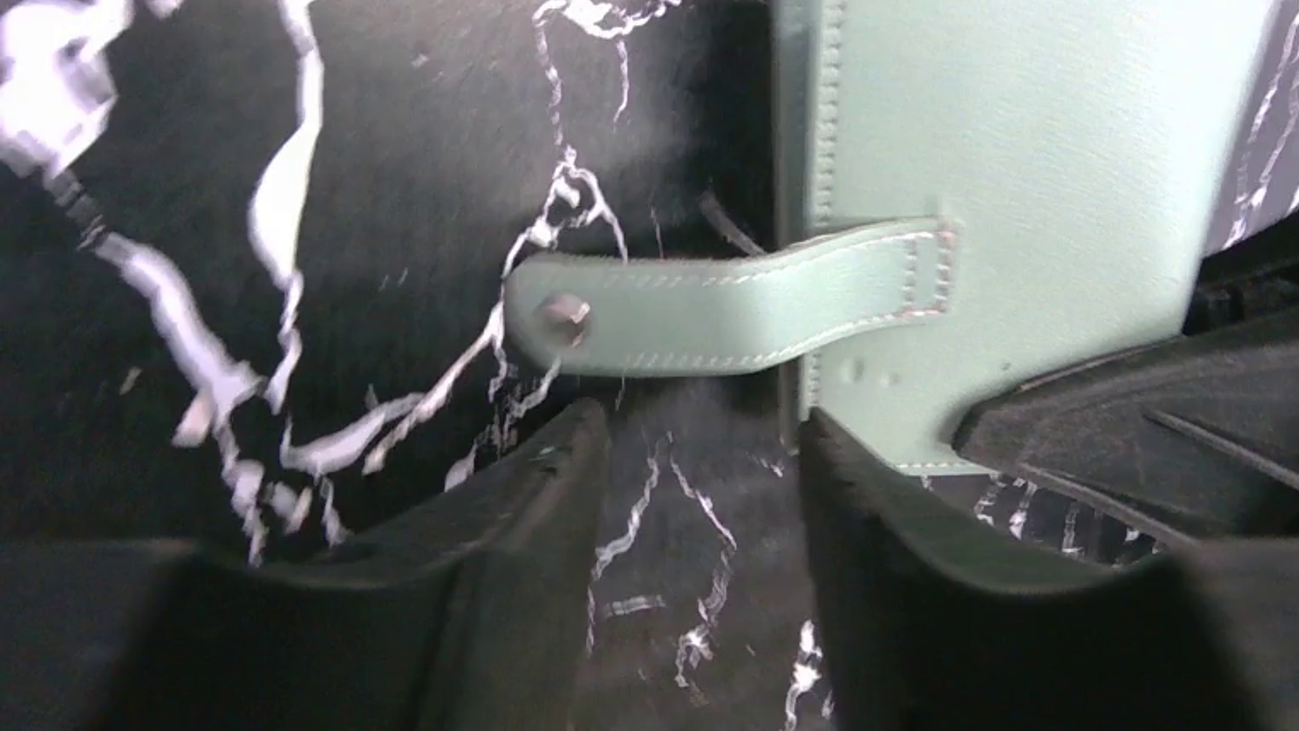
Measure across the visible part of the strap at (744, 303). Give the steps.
Actual span ≈ 8.1 cm
Edge pixels: (508, 325), (949, 285)
Span in the image = √((949 − 508)² + (325 − 285)²) = 443 px
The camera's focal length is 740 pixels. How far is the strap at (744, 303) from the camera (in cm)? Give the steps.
Depth = focal length × actual span ÷ span in the image = 740 × 8.1 ÷ 443 = 13.5 cm
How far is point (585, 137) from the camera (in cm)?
13.2
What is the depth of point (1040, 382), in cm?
14.7
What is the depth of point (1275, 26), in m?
0.25
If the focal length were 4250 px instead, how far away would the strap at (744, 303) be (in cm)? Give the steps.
Depth = focal length × actual span ÷ span in the image = 4250 × 8.1 ÷ 443 = 77.7 cm
